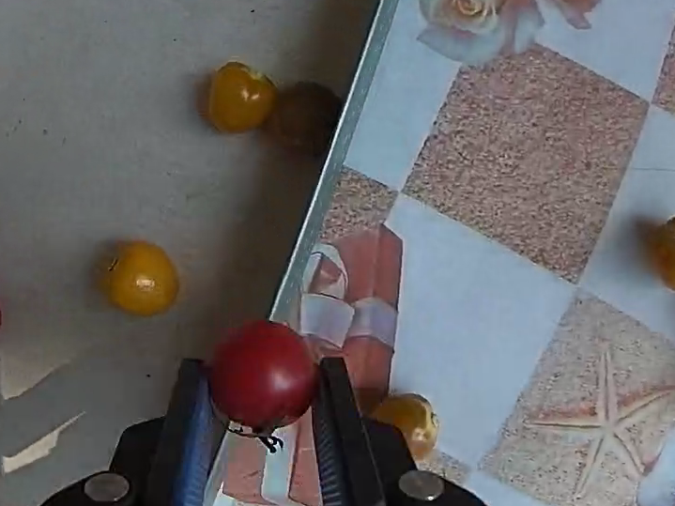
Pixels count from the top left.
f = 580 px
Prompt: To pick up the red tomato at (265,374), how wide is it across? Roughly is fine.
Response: ~0.02 meters.

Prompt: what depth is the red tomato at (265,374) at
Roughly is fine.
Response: ~0.11 meters.

